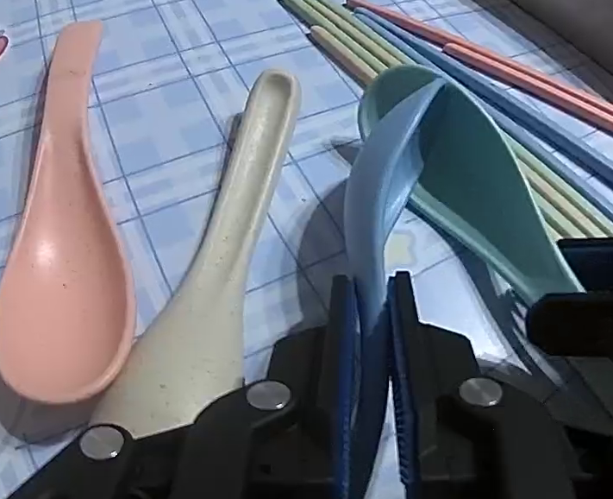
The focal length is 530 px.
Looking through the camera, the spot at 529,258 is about 13.8 cm away.
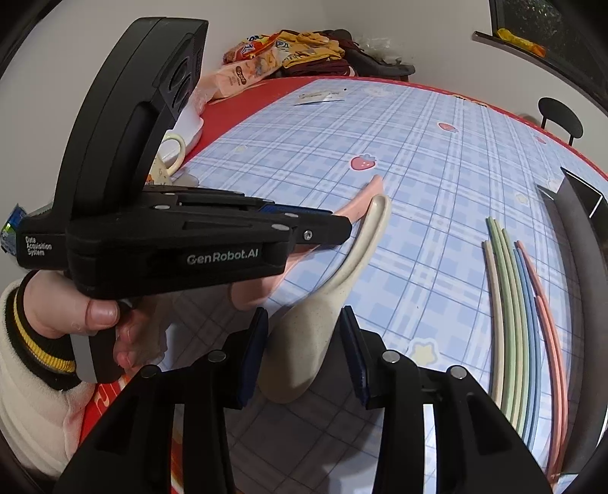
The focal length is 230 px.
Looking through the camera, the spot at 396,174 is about 19.2 cm away.
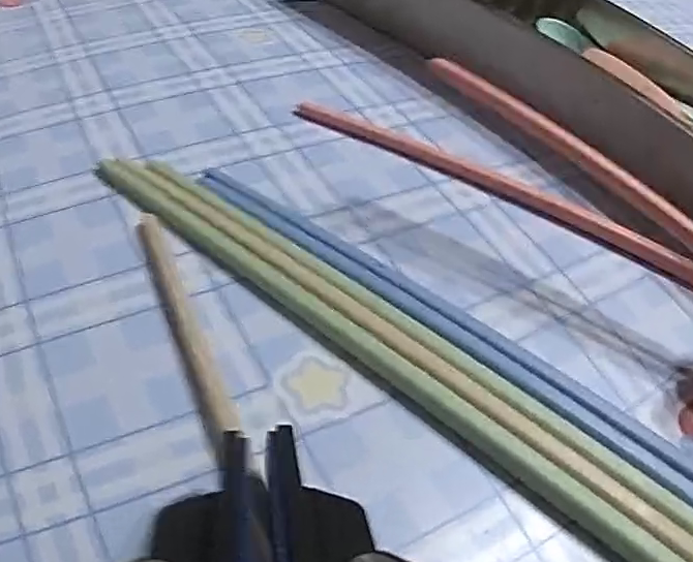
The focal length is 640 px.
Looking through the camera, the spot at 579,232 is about 21.3 cm away.
